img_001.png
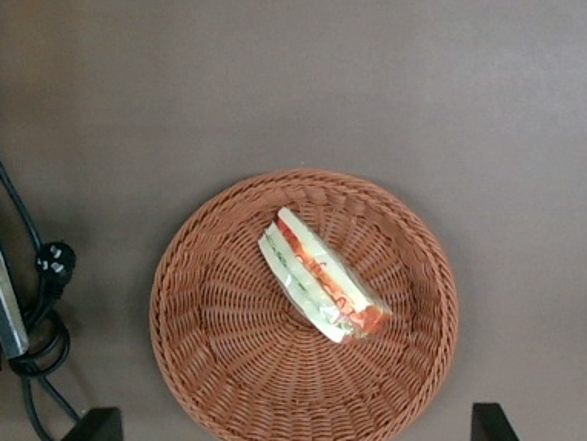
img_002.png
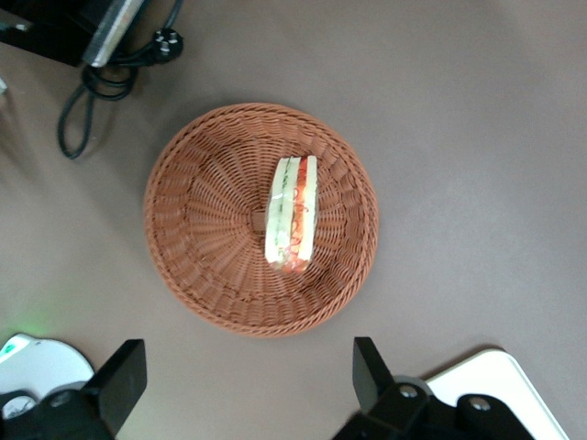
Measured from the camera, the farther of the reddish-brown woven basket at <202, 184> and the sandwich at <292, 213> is the reddish-brown woven basket.
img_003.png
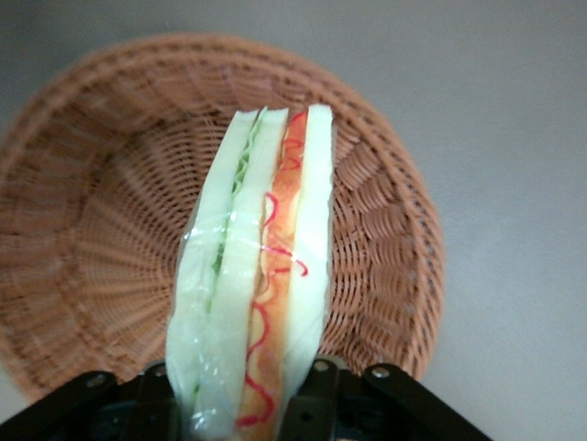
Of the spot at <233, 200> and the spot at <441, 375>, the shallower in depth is the spot at <233, 200>.
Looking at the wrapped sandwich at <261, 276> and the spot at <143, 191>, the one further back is the spot at <143, 191>.
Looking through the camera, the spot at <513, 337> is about 273 millimeters away.
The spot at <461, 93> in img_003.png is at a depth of 241 millimeters.
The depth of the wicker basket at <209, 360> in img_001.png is 621 millimeters.
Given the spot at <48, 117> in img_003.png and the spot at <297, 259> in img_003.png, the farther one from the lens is the spot at <48, 117> in img_003.png.
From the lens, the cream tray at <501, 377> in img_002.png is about 497 millimeters away.
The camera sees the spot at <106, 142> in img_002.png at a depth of 490 millimeters.
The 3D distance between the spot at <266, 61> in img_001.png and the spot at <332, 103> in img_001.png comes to 75 millimeters.
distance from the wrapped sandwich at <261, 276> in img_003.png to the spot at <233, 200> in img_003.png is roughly 35 millimeters
